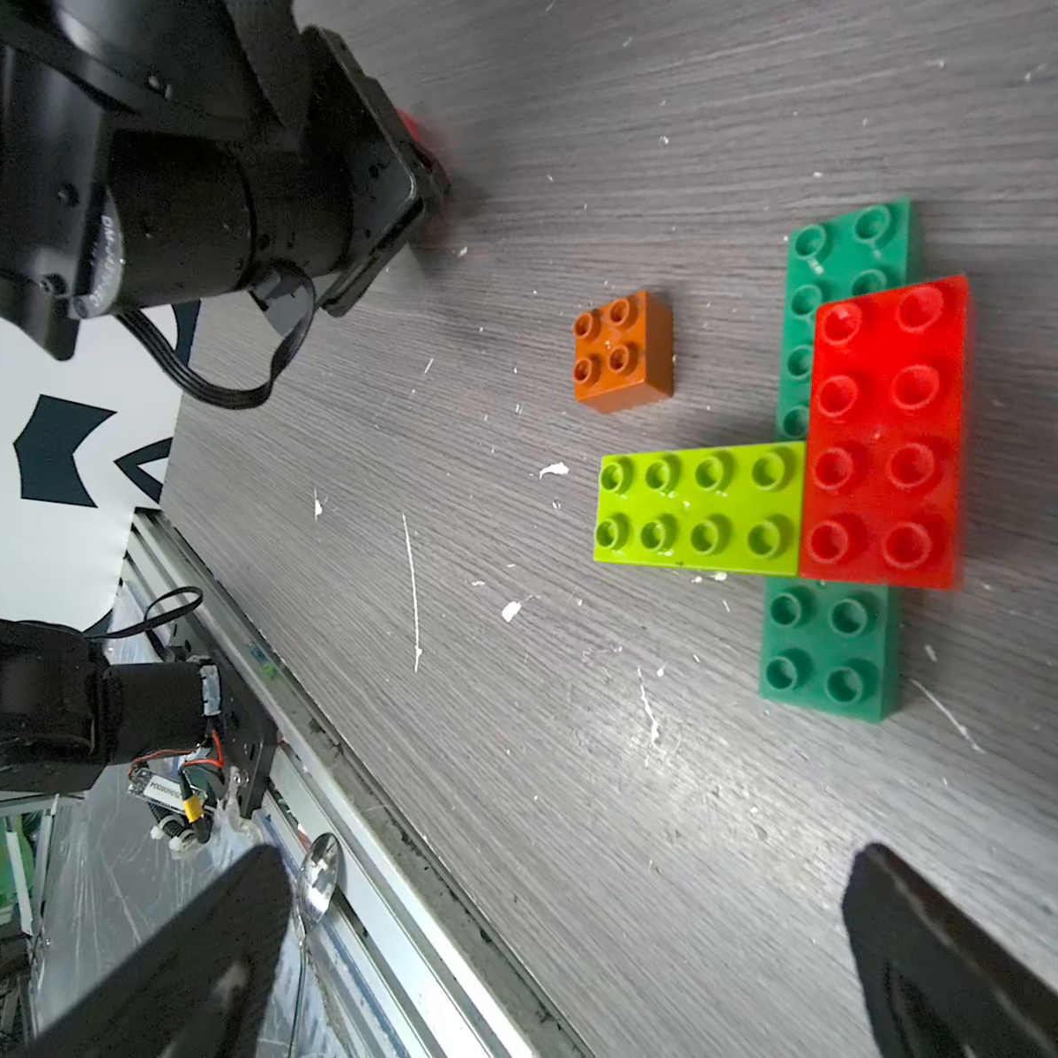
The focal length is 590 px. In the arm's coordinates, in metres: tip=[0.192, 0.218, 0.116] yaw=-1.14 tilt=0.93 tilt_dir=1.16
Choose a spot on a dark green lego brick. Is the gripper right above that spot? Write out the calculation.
Dark green lego brick: pixel (829, 626)
Going straight down, the gripper lands at: (824, 773)
Error right in the image: about 0.011 m
Error up in the image: about 0.039 m
Image right, in the arm's axes = (cos(yaw), sin(yaw)) = (cos(-1.14), sin(-1.14)) = (0.418, -0.909)
Image up, in the arm's axes = (-sin(yaw), cos(yaw)) = (0.909, 0.418)
Move = error right * image right + error up * image up = 0.011 * (0.418, -0.909) + 0.039 * (0.909, 0.418) = (0.040, 0.006) m
New position = tip + move = (0.192, 0.218) + (0.040, 0.006) = (0.232, 0.224) m
Length of the move = sqrt(0.040^2 + 0.006^2) = 0.040 m
Lined up (within 0.02 m)? 0.040 >= 0.02, so no
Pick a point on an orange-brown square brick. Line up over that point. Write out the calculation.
Orange-brown square brick: pixel (622, 336)
Going straight down, the gripper lands at: (824, 773)
Error right in the image: about -0.054 m
Error up in the image: about 0.136 m
Image right, in the arm's axes = (cos(yaw), sin(yaw)) = (cos(-1.14), sin(-1.14)) = (0.418, -0.909)
Image up, in the arm's axes = (-sin(yaw), cos(yaw)) = (0.909, 0.418)
Move = error right * image right + error up * image up = -0.054 * (0.418, -0.909) + 0.136 * (0.909, 0.418) = (0.101, 0.106) m
New position = tip + move = (0.192, 0.218) + (0.101, 0.106) = (0.293, 0.324) m
Length of the move = sqrt(0.101^2 + 0.106^2) = 0.146 m
Lined up before the move (within 0.02 m)? 0.146 >= 0.02, so no
